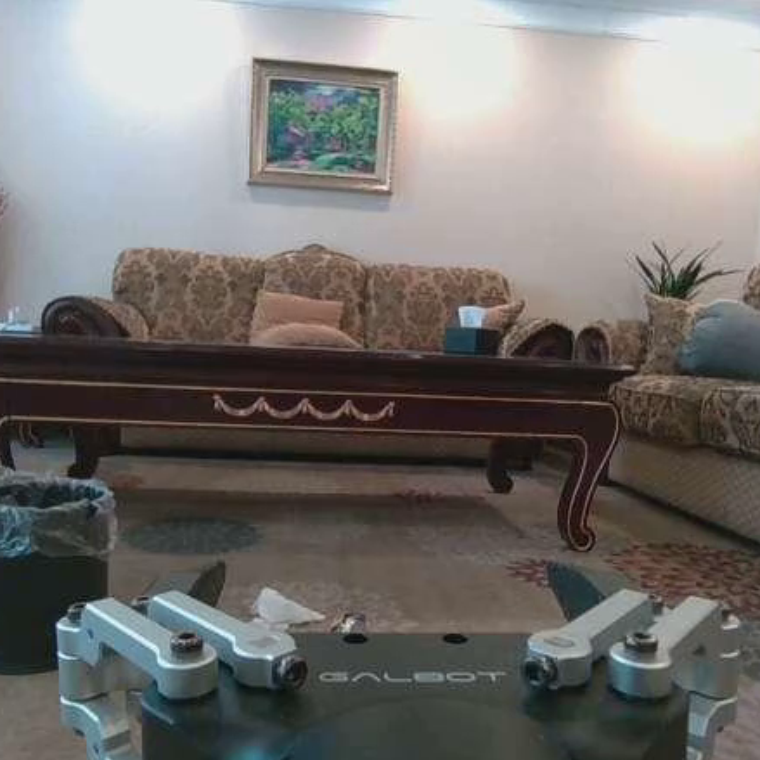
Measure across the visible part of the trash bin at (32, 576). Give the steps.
Actual span ≈ 34.6 cm
Endpoints: (32, 475), (32, 672)
Span in the image = 672 - 475 = 197 px
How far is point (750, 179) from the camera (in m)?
3.947
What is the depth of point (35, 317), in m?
3.633
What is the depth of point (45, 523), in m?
1.027
